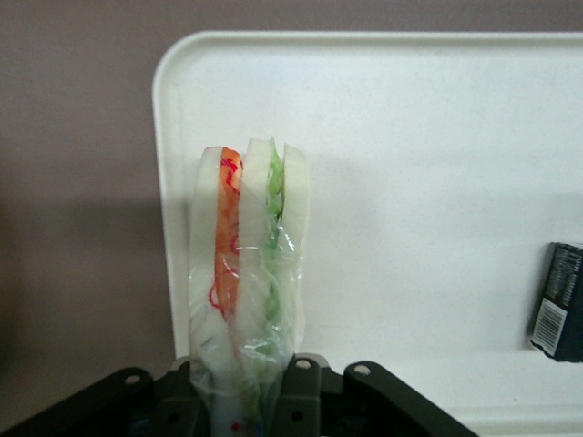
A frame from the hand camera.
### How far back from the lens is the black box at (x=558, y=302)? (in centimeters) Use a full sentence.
Along the camera's viewing axis, the black box at (x=558, y=302) is 22.6 cm out.

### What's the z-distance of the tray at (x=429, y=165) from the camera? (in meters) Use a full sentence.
The estimated depth of the tray at (x=429, y=165) from the camera is 0.220 m.

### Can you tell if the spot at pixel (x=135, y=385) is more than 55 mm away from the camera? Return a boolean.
true

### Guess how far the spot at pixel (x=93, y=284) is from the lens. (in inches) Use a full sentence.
The spot at pixel (x=93, y=284) appears at a camera distance of 9.1 in.

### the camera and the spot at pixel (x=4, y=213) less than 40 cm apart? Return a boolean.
true

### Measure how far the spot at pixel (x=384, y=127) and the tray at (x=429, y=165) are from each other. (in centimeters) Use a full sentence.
The segment joining the spot at pixel (x=384, y=127) and the tray at (x=429, y=165) has a length of 3.7 cm.

